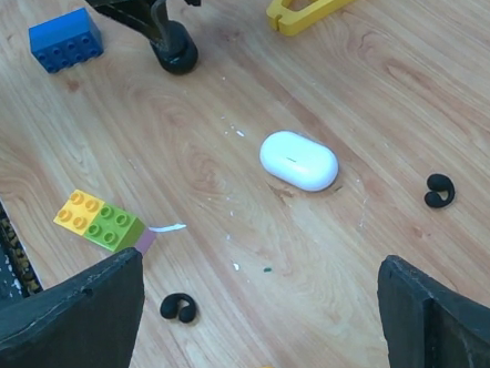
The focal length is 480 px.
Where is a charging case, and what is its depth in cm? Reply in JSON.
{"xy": [298, 160], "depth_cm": 37.7}
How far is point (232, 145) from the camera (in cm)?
42.4
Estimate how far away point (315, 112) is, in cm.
42.5
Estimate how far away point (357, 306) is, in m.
0.34
